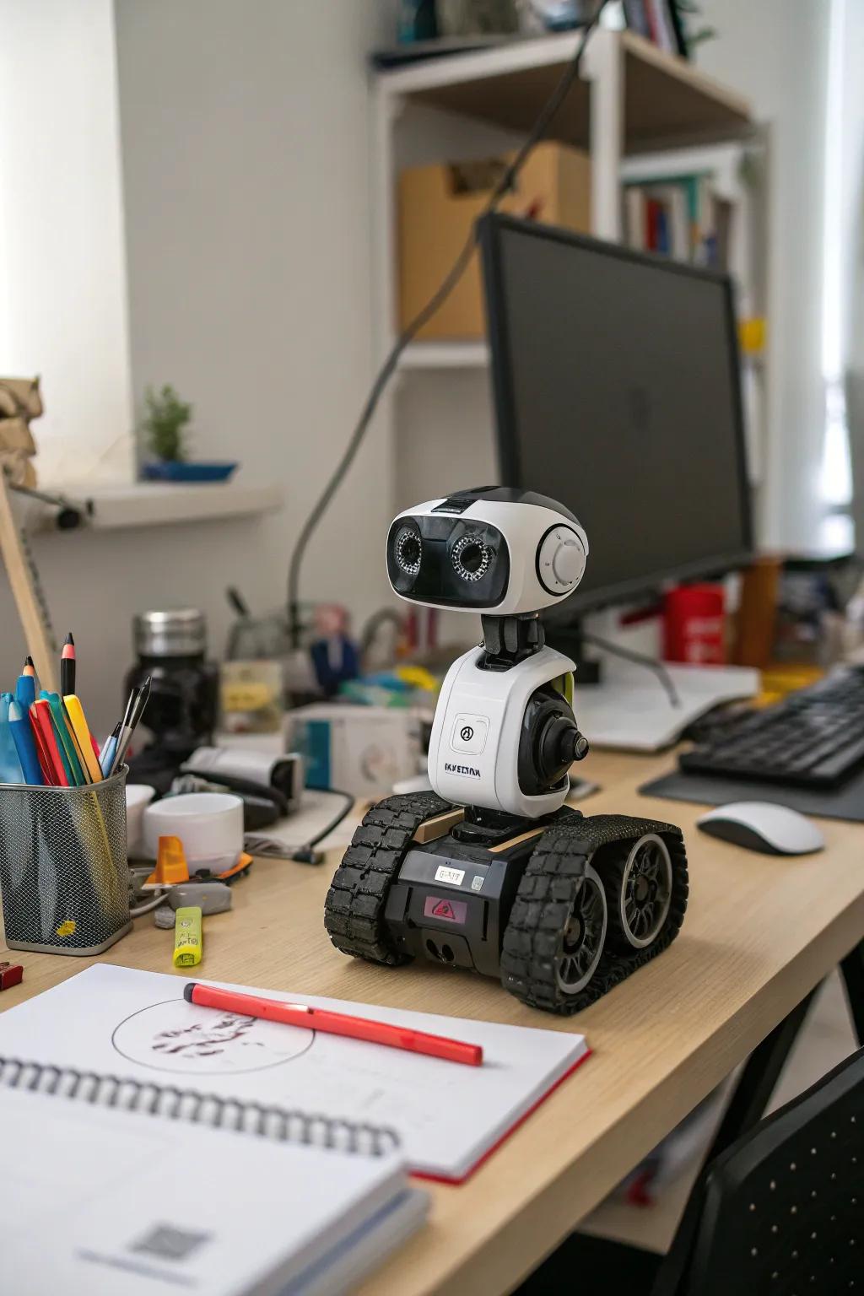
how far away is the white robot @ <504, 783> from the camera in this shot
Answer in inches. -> 45.1 inches.
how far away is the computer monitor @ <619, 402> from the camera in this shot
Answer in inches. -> 66.6 inches.
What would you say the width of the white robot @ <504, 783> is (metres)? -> 0.184 metres.
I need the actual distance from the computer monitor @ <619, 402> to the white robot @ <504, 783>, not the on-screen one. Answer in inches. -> 24.8 inches.
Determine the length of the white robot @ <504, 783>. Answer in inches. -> 11.8 inches.
